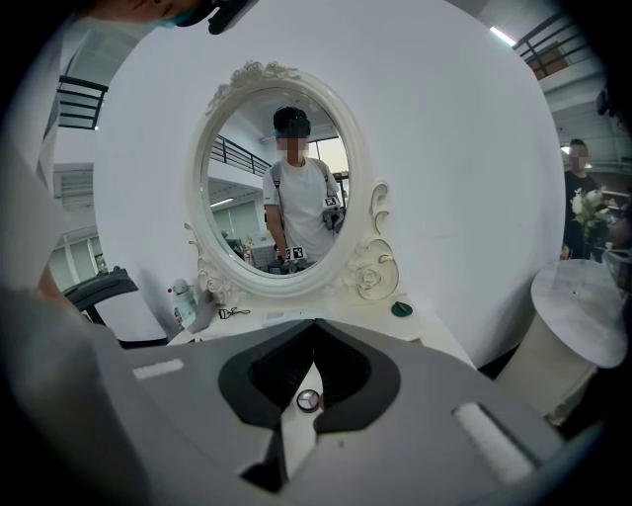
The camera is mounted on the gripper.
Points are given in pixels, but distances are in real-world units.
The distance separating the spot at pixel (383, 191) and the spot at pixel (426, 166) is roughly 15.5 centimeters.
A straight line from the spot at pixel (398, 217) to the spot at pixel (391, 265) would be 12.6 centimeters long.
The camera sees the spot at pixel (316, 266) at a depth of 40.1 centimeters.
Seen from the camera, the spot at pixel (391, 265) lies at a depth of 36.3 centimeters.
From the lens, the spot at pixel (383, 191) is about 31.9 centimeters away.
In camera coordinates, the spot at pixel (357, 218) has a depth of 33.9 centimeters.
